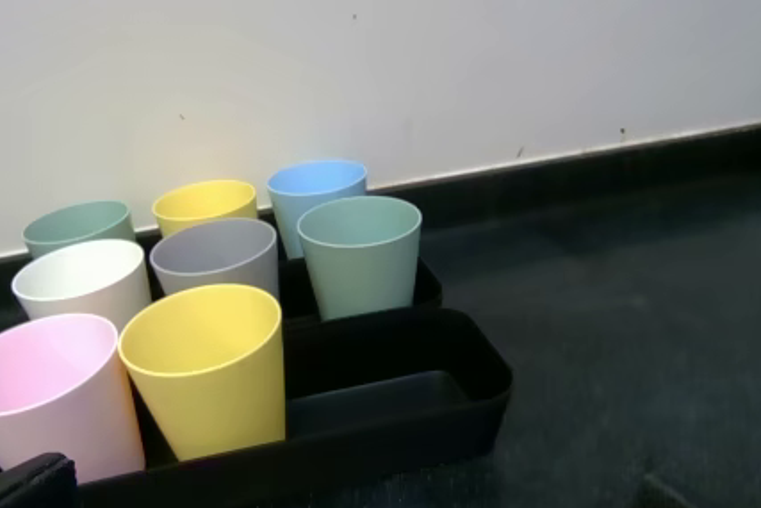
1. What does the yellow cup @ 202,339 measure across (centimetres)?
approximately 6.9 cm
